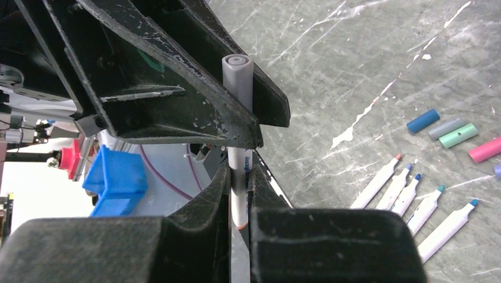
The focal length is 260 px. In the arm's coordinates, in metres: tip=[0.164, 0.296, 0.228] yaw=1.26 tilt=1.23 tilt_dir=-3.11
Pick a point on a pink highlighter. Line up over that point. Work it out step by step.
Pink highlighter: pixel (489, 148)
Spot straight below the gripper: (376, 185)
Gap right in the image ≈ 0.104 m
Gap up in the image ≈ 0.029 m
Image right, in the arm's axes = (cos(yaw), sin(yaw)) = (cos(1.26), sin(1.26)) = (0.306, 0.952)
Image up, in the arm's axes = (-sin(yaw), cos(yaw)) = (-0.952, 0.306)
Move = gap right × image right + gap up × image up = 0.104 × (0.306, 0.952) + 0.029 × (-0.952, 0.306) = (0.004, 0.108) m
Target = tip + move = (0.164, 0.296) + (0.004, 0.108) = (0.168, 0.404) m
Distance to move = √(0.004² + 0.108²) = 0.108 m
Lined up already (within 0.02 m)? 0.108 ≥ 0.02, so no
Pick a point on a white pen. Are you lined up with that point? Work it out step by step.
White pen: pixel (387, 171)
Spot straight below the gripper: (376, 185)
Gap right in the image ≈ 0.014 m
Gap up in the image ≈ 0.016 m
Image right, in the arm's axes = (cos(yaw), sin(yaw)) = (cos(1.26), sin(1.26)) = (0.306, 0.952)
Image up, in the arm's axes = (-sin(yaw), cos(yaw)) = (-0.952, 0.306)
Move = gap right × image right + gap up × image up = 0.014 × (0.306, 0.952) + 0.016 × (-0.952, 0.306) = (-0.011, 0.018) m
Target = tip + move = (0.164, 0.296) + (-0.011, 0.018) = (0.153, 0.314) m
Distance to move = √((-0.011)² + 0.018²) = 0.021 m
Lined up (within 0.02 m)? 0.021 ≥ 0.02, so no
